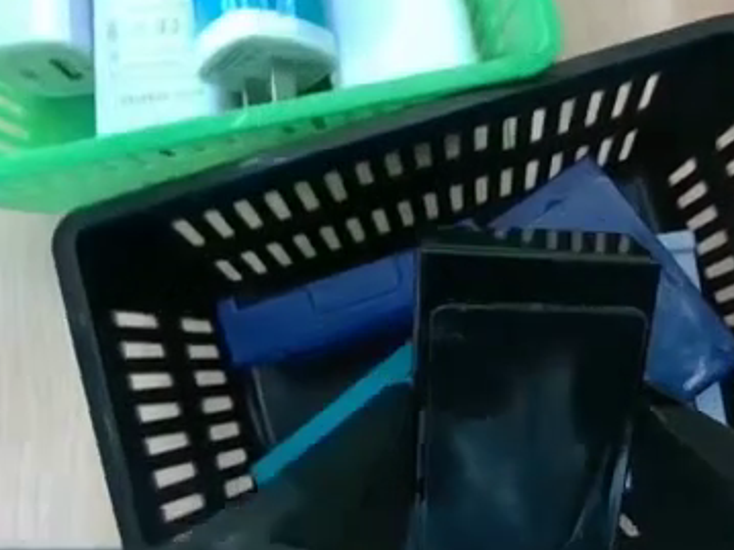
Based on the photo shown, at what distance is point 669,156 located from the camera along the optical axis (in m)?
0.165

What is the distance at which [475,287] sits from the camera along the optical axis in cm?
8.7

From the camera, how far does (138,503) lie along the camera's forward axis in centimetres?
13.0

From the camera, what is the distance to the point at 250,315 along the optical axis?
0.498 feet

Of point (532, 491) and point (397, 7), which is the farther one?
point (397, 7)

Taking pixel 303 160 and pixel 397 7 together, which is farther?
pixel 397 7

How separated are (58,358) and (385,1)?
13.0cm

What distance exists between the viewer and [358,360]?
17.5 centimetres

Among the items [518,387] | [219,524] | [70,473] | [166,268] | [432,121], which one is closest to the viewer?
[219,524]

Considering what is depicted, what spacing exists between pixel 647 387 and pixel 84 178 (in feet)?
0.404

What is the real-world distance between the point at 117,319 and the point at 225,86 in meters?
0.060

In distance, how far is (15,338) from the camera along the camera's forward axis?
0.195 metres

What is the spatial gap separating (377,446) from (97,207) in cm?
8.8

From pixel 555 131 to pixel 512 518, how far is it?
0.092 meters

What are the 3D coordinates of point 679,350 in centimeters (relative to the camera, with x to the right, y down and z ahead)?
(7.0, 1.7, 14.0)

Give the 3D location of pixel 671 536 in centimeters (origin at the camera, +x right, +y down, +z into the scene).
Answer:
(3.8, 3.3, 7.8)

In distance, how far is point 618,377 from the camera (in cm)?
8.8

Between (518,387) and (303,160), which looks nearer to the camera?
(518,387)

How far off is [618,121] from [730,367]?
6.3cm

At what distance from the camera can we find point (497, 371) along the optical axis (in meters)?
0.089

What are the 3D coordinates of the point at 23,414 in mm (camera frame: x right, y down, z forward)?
(-91, 38, 191)

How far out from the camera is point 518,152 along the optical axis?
154mm

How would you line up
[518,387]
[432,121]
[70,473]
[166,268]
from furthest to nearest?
[70,473]
[166,268]
[432,121]
[518,387]
